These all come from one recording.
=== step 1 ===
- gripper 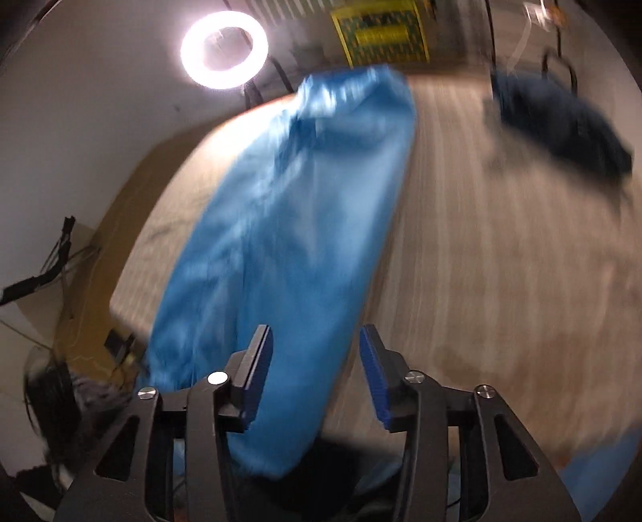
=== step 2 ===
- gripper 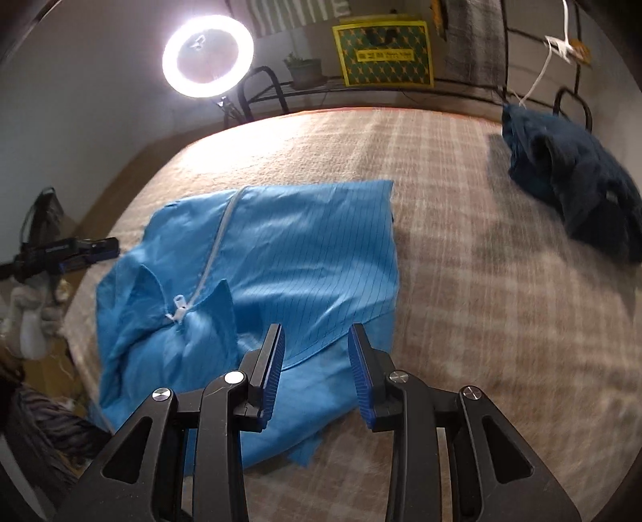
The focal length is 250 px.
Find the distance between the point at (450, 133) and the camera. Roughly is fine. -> 287 mm
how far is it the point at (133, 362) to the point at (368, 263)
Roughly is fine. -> 218 mm
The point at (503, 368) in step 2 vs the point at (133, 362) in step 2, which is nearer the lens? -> The point at (503, 368) in step 2
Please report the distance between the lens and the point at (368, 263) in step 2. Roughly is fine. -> 168 mm
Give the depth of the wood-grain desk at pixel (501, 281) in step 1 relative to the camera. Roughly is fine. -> 170 mm
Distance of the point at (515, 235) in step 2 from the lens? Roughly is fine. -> 177 mm
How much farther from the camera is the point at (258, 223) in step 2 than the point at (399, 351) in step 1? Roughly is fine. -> 27 mm
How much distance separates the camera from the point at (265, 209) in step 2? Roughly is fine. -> 211 mm
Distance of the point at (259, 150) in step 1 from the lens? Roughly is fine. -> 383 mm
